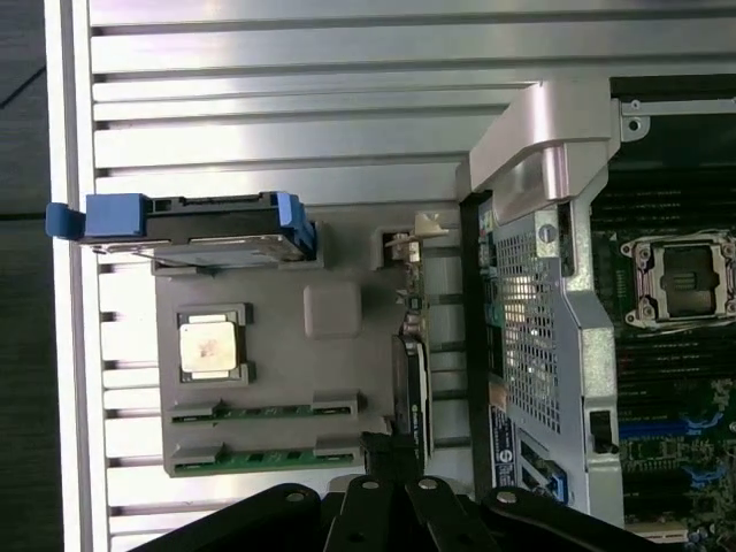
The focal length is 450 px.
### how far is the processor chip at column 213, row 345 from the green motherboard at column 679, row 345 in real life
37.3 cm

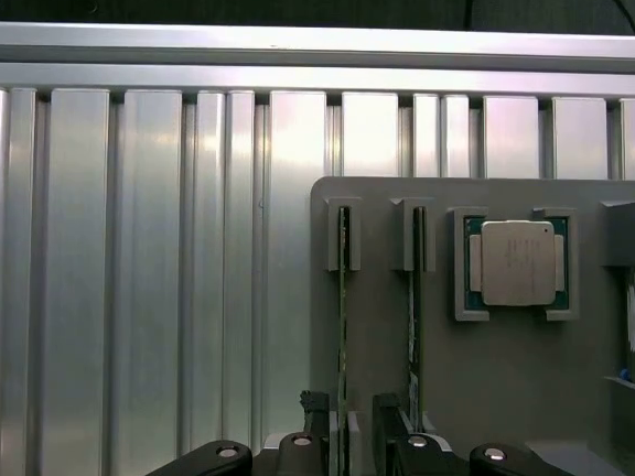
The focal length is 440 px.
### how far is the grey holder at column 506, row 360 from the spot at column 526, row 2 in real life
123.4 cm

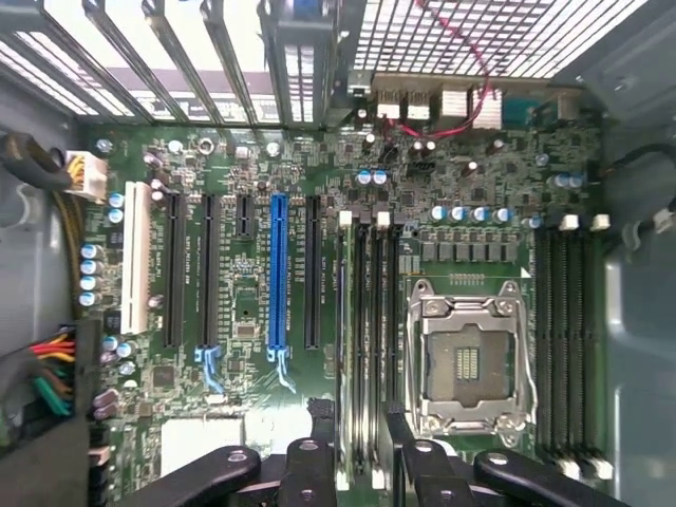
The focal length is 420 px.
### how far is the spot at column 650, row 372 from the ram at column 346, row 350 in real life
17.4 cm

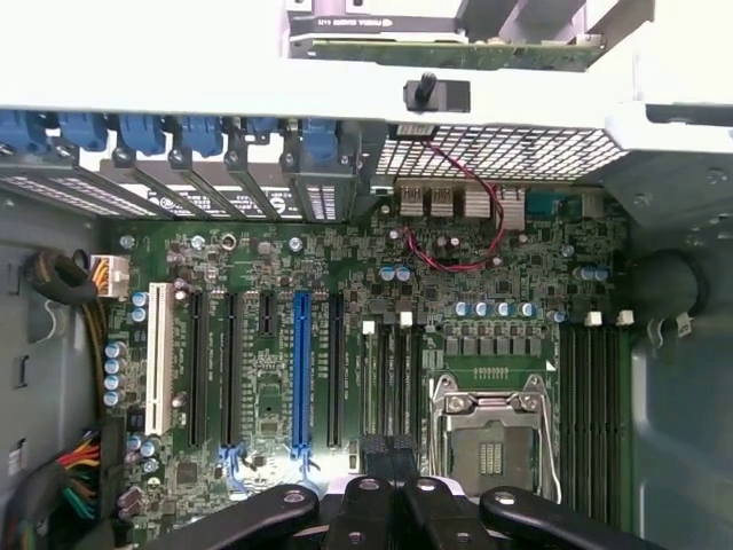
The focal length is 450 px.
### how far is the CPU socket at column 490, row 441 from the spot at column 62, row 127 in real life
26.7 cm

